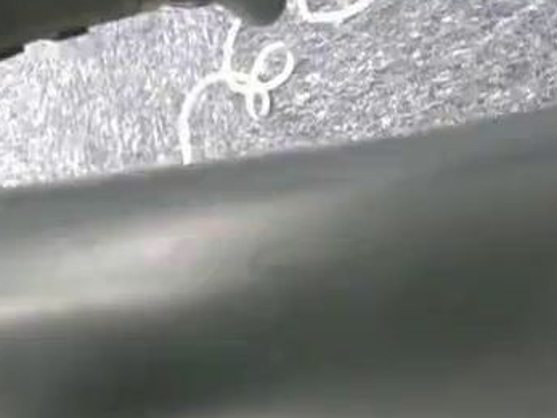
(1) how far away is the spot at pixel (469,58) from the camera in this shot
Don't use digits.
Solution: twenty-five inches
(2) how far away is the spot at pixel (227,42) from the camera in this shot
Don't use digits.
Solution: thirty-four inches
(3) how far away is the spot at pixel (153,114) from the camera in this shot
Don't use digits.
Solution: thirty-seven inches
(4) how far away is the spot at pixel (544,76) from the camera in this shot
Don't use digits.
Solution: twenty-three inches
(5) how far away is the spot at pixel (87,140) from the camera in this shot
Don't use digits.
Solution: forty inches
(6) how far away is the spot at pixel (103,158) from the camera in this shot
Don't use digits.
Solution: thirty-nine inches
